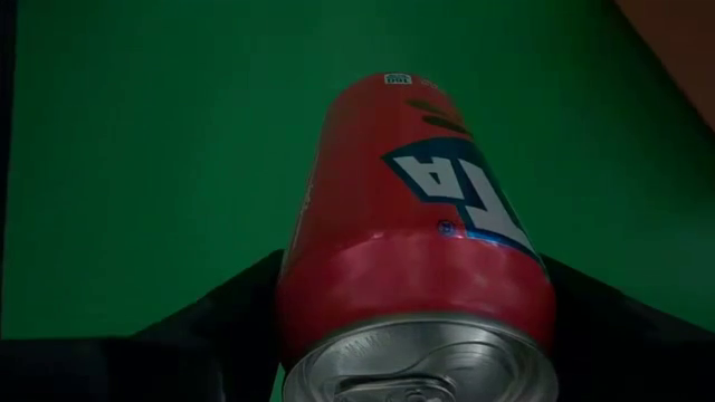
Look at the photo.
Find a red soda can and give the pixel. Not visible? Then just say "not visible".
(419, 212)
